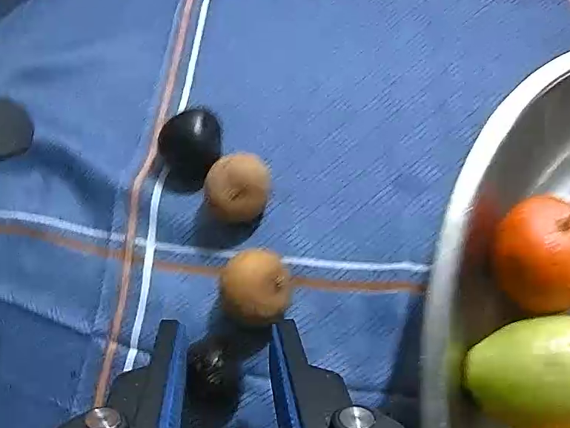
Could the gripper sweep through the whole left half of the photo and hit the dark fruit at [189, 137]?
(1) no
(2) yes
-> (2) yes
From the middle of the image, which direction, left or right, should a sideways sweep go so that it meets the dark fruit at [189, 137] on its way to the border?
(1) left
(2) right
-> (1) left
